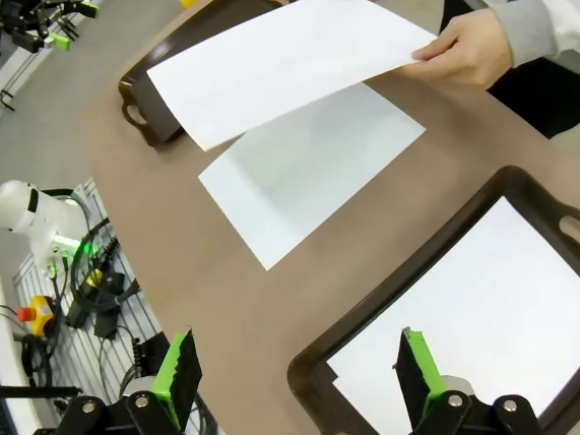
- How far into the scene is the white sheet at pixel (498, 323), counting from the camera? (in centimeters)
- 36.3 cm
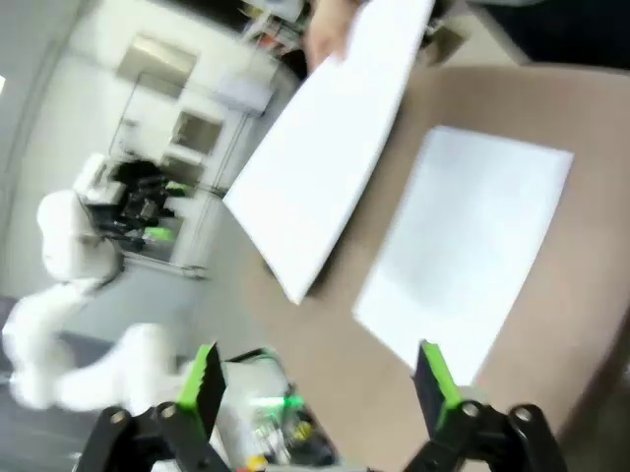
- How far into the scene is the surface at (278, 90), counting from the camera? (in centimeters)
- 375.3 cm
